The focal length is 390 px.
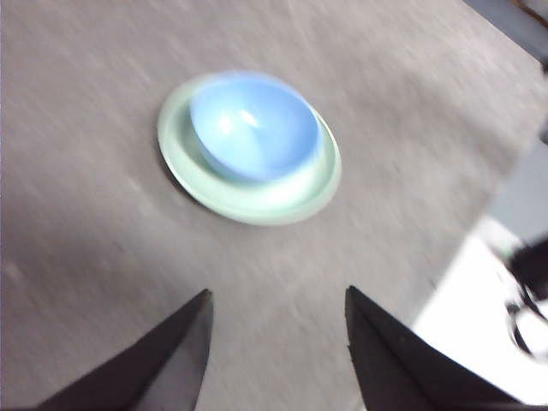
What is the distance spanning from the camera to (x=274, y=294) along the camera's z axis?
1.219 ft

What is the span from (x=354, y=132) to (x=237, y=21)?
0.23 metres

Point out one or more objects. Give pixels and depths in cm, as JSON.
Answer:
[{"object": "desk", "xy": [78, 197], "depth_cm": 35.8}]

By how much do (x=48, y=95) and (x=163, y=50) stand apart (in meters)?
0.15

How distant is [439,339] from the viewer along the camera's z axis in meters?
0.40

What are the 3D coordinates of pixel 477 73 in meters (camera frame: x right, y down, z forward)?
(0.344, -0.232, 0.683)

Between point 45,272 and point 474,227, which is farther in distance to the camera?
point 474,227

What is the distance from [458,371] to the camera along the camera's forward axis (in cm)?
7.6

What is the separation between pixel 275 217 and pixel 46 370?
0.768 ft

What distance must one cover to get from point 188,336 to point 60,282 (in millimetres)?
271

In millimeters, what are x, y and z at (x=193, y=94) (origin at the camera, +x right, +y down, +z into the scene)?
(-97, -126, 438)

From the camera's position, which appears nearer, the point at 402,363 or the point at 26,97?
the point at 402,363

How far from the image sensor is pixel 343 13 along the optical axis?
0.65m

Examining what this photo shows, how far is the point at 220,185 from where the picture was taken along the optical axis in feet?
1.34

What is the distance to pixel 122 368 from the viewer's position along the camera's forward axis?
0.08 meters

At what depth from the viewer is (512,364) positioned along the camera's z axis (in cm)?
41.2

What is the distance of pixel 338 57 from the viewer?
0.58 m
